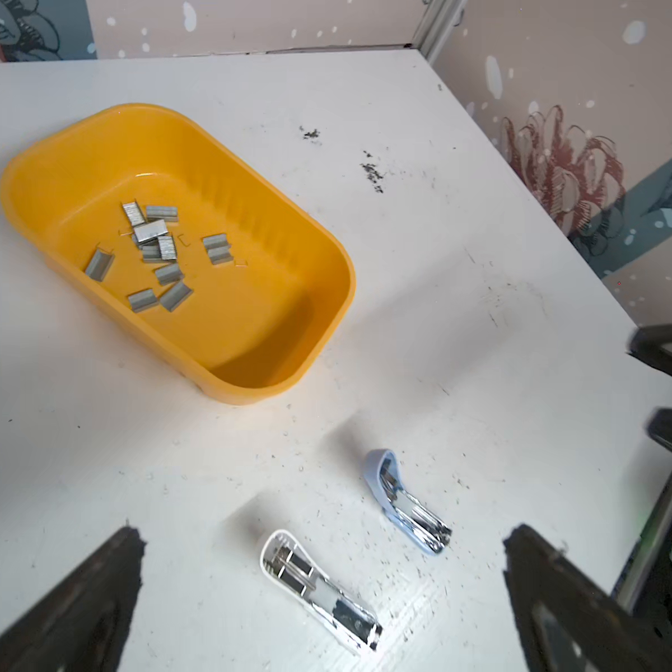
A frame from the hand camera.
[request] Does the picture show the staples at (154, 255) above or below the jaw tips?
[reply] Above.
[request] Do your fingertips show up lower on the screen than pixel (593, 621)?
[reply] No.
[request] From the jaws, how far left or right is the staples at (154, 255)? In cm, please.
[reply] Left: 14.3 centimetres.
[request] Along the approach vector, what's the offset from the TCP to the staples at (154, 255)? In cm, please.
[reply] Roughly 26.4 centimetres.
